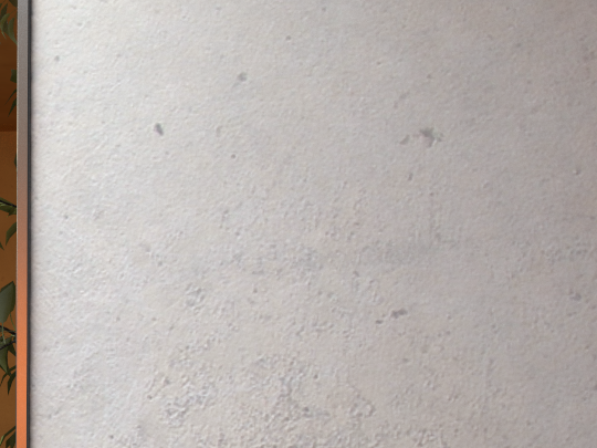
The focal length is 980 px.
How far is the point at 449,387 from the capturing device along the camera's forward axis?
152 cm

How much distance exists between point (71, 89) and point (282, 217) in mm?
406

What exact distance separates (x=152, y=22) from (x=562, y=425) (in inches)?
35.9

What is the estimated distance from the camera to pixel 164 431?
1533mm

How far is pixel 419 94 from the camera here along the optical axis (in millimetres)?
1573

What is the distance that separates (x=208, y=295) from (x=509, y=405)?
498 millimetres

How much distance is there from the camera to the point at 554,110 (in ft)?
5.12

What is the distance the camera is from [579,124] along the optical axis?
1555 millimetres

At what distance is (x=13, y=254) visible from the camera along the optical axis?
7389 mm

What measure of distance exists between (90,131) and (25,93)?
122 mm

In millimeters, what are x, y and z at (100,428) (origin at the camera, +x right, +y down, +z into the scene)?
(-315, 325, 1539)

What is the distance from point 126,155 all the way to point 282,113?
10.3 inches

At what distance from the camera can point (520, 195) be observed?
1.55 metres

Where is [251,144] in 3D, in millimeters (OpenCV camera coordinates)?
(-76, -127, 1577)

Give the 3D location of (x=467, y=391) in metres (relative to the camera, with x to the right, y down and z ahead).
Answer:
(0.26, 0.26, 1.52)

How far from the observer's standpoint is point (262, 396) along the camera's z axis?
153cm

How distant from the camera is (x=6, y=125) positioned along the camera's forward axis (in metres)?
7.29

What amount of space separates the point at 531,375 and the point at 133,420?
2.05ft

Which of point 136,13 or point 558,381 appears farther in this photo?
point 136,13
